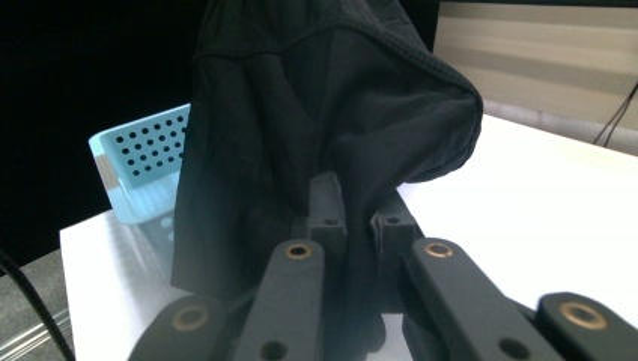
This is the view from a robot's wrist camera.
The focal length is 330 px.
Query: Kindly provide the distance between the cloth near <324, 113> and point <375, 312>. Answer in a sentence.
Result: The distance of the cloth near <324, 113> from point <375, 312> is about 0.077 metres.
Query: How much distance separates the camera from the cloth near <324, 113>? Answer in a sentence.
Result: The depth of the cloth near <324, 113> is 0.130 metres.
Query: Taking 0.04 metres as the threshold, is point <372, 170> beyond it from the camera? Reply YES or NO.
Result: YES.
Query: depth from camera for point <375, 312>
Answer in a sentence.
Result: The camera depth at point <375, 312> is 0.085 metres.
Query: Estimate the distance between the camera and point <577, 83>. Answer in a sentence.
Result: From the lens, point <577, 83> is about 1.225 metres away.
